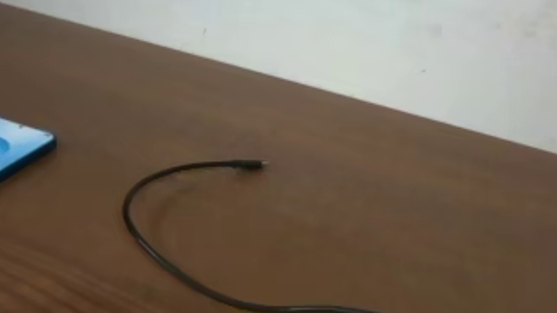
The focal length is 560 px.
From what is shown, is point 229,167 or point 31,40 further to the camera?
point 31,40

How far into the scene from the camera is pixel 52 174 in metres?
0.437

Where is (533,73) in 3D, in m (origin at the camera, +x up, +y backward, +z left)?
(0.085, -0.563, -0.258)

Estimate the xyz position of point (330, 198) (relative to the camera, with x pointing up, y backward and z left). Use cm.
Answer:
(-3.4, -46.0, -4.3)

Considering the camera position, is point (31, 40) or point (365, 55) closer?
point (365, 55)

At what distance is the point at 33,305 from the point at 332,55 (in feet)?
1.391

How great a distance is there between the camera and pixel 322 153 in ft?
1.713

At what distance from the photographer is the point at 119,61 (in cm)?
65.5

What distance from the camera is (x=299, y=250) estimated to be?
397mm

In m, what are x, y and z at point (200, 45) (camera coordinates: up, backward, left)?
(0.139, -0.694, 0.098)

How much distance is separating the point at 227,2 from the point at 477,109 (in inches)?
12.14

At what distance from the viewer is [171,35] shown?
704mm

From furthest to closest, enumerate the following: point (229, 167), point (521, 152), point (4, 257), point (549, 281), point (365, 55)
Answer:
1. point (365, 55)
2. point (521, 152)
3. point (229, 167)
4. point (549, 281)
5. point (4, 257)

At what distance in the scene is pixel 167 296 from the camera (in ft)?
1.119

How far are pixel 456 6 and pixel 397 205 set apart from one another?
0.232 meters

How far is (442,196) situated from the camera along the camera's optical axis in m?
0.483

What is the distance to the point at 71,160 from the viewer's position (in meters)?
0.458

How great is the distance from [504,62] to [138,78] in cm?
39.0

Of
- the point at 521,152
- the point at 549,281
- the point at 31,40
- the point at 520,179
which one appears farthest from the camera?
the point at 31,40

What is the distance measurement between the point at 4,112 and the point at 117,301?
27.2 centimetres

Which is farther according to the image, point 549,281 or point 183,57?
point 183,57

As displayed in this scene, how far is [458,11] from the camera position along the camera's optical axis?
56.3 cm

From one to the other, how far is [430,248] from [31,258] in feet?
0.911
